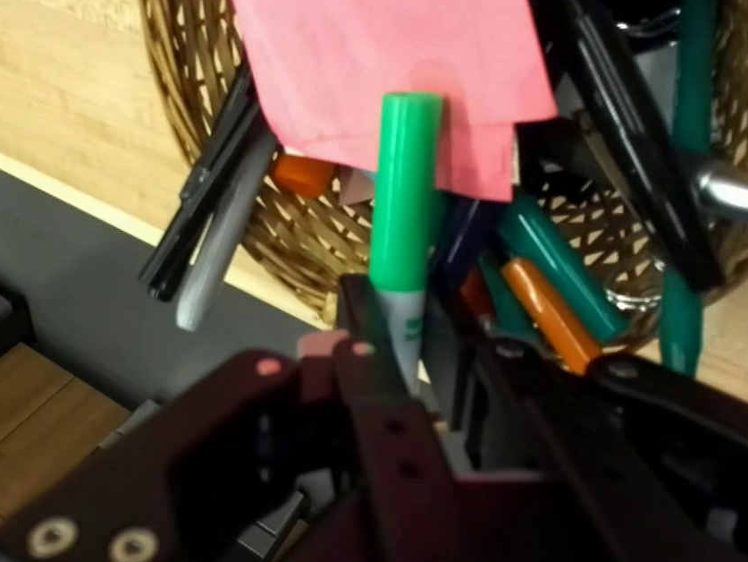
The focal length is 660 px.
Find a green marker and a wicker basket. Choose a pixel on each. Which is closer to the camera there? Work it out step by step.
Green marker: at (407, 185), depth ≈ 14.2 cm
Wicker basket: at (180, 51), depth ≈ 20.5 cm
Depths: 14.2 < 20.5
Closer to the camera: green marker
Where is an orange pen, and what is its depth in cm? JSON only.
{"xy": [549, 311], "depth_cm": 16.5}
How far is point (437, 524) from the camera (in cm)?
7.5
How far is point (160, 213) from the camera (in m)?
0.429
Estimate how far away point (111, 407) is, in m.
2.621
